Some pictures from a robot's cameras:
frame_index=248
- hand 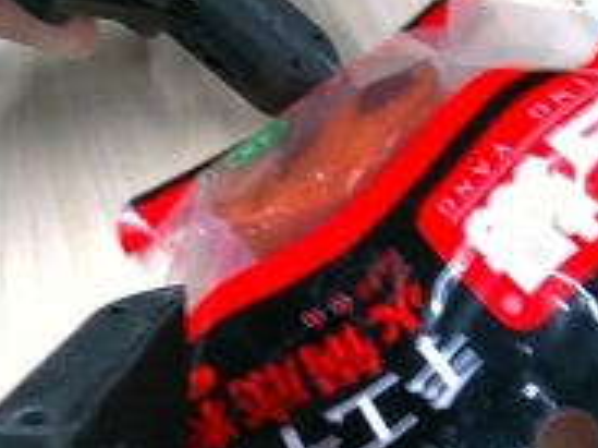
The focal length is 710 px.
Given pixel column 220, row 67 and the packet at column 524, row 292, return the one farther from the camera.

pixel column 220, row 67

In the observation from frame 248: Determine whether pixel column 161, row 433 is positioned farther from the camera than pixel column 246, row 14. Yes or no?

no

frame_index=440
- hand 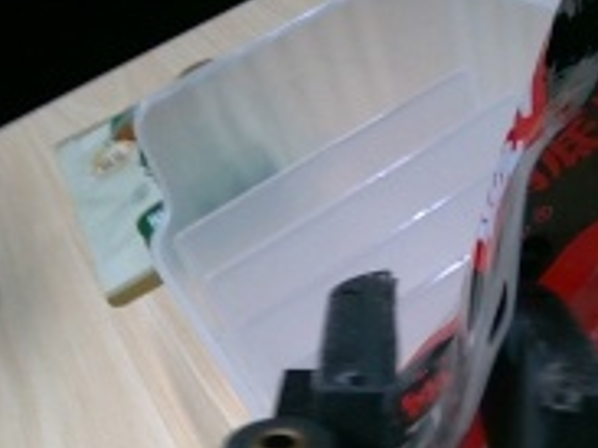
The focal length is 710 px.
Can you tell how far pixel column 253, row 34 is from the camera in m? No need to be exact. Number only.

0.51

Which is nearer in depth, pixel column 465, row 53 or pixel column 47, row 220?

pixel column 465, row 53

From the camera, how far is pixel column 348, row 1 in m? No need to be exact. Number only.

0.27

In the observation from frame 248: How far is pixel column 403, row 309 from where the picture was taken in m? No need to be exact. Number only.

0.09

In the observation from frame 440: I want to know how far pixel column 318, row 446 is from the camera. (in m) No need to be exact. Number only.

0.07

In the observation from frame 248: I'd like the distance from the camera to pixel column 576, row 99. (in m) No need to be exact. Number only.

0.09

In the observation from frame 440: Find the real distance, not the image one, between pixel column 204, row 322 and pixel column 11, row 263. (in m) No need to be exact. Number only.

0.20

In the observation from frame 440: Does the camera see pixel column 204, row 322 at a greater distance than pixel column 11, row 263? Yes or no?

no

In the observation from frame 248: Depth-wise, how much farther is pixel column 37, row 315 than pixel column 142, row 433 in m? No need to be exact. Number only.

0.13

